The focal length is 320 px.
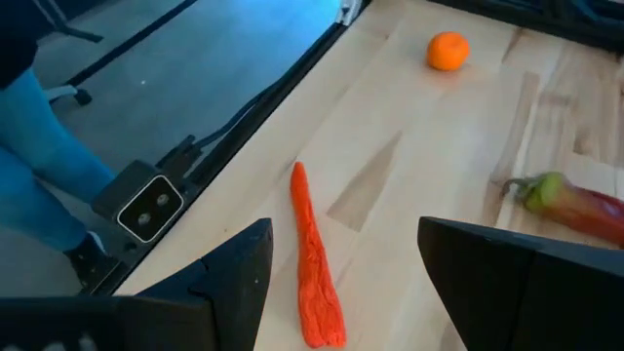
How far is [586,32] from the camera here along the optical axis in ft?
1.206

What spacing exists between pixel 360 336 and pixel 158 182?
17.6 cm

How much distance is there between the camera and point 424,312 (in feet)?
0.717

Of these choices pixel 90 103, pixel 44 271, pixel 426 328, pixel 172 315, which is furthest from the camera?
pixel 90 103

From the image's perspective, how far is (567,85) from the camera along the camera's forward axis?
33.7 centimetres

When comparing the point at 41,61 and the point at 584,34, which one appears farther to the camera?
the point at 41,61

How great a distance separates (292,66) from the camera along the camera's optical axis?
35.9 centimetres

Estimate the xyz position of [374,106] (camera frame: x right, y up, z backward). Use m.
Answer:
(0.057, 0.071, -0.324)

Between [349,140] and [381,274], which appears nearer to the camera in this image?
[381,274]

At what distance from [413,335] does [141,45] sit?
205.5 centimetres

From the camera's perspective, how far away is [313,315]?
0.209 metres

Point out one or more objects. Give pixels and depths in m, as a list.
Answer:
- carrot [314, 273]: 0.219 m

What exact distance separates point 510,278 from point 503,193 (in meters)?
0.237

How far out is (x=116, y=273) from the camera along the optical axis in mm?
234

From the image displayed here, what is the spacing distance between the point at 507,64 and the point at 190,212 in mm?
369

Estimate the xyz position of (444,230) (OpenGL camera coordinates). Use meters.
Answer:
(0.034, -0.015, -0.087)

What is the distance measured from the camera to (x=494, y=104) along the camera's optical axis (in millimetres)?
323

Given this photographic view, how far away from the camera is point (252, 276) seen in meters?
0.081
